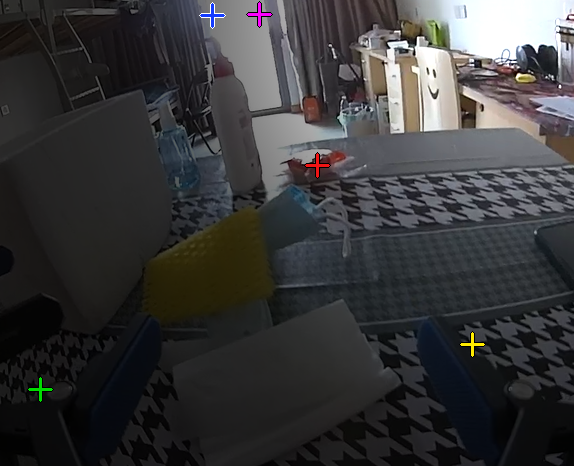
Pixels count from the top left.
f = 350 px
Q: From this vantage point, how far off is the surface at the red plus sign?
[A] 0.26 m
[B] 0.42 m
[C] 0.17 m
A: B
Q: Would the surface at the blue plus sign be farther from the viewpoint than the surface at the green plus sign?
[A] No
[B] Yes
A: B
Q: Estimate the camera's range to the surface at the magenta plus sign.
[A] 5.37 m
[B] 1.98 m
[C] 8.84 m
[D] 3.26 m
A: D
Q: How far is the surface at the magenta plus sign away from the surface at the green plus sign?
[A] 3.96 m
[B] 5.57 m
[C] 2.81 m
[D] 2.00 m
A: A
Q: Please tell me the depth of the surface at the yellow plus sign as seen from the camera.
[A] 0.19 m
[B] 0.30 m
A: A
